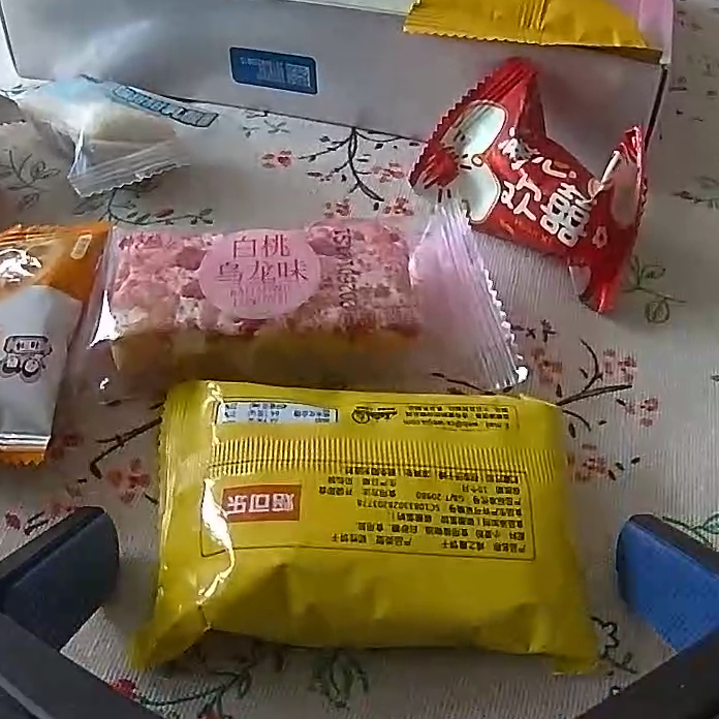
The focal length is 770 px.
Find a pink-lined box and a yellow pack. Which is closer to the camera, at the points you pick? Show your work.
Pink-lined box: at (270, 61), depth ≈ 24.4 cm
Yellow pack: at (368, 526), depth ≈ 13.0 cm
Compare the depths: 13.0 < 24.4
Closer: yellow pack
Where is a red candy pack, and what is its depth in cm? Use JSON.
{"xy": [538, 195], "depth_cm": 19.3}
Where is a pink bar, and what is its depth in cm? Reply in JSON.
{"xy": [270, 288], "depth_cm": 16.6}
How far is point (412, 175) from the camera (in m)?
0.216
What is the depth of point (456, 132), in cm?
22.0
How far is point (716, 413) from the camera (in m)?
0.177
